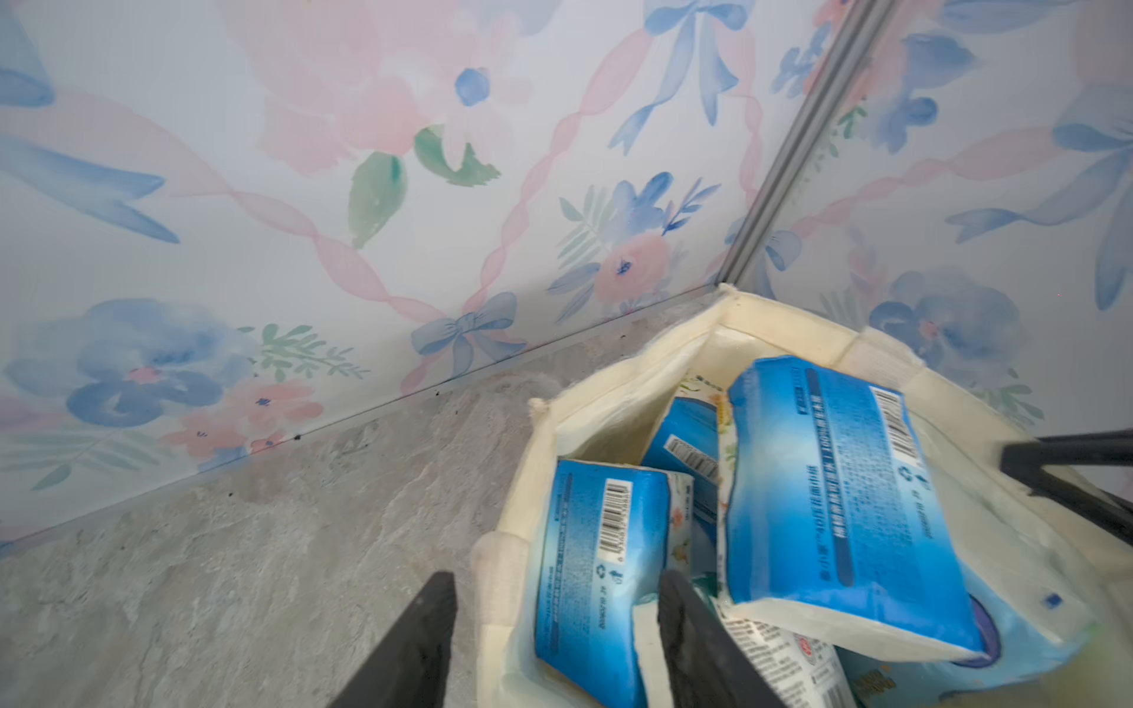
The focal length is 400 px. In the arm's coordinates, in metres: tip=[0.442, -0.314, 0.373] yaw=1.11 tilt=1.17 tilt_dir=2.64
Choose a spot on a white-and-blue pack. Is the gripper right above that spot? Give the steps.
White-and-blue pack: pixel (840, 566)
Going straight down, the gripper lands at: (528, 658)
Gap right in the picture ~ 0.132 m
Gap up in the picture ~ 0.024 m
Picture right, in the arm's axes = (cos(yaw), sin(yaw)) = (cos(1.11), sin(1.11)) = (0.445, 0.896)
Picture up, in the arm's axes = (-sin(yaw), cos(yaw)) = (-0.896, 0.445)
Move = gap right * picture right + gap up * picture up = 0.132 * (0.445, 0.896) + 0.024 * (-0.896, 0.445) = (0.037, 0.129) m
Target = tip + move = (0.442, -0.314) + (0.037, 0.129) = (0.479, -0.185) m
Distance to move = sqrt(0.037**2 + 0.129**2) = 0.134 m
Lined up (within 0.02 m)? 0.134 >= 0.02, so no
